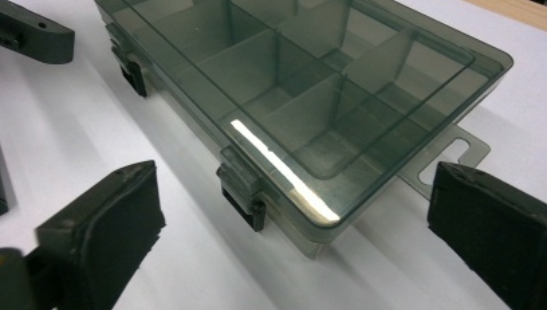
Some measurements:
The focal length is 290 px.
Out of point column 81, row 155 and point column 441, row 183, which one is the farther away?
point column 81, row 155
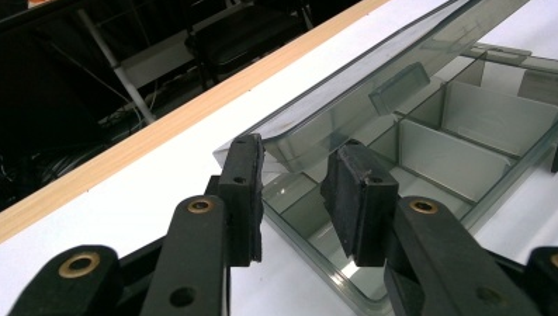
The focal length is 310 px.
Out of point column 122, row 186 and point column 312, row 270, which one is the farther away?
point column 122, row 186
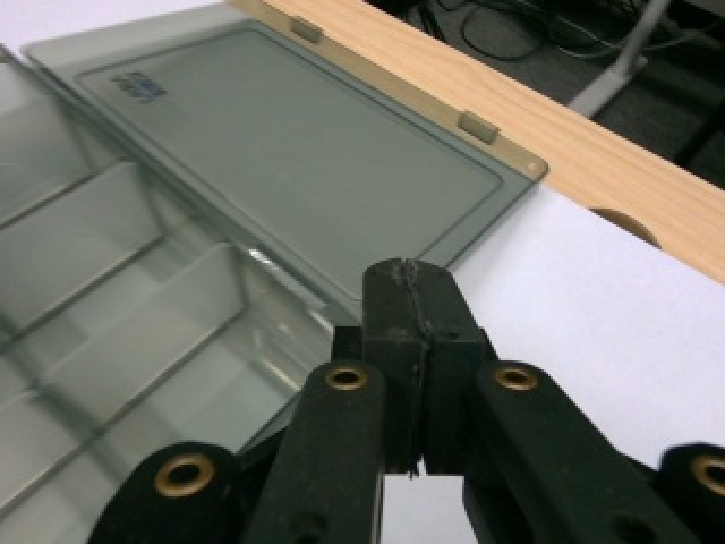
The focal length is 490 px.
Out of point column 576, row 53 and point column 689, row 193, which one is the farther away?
point column 576, row 53
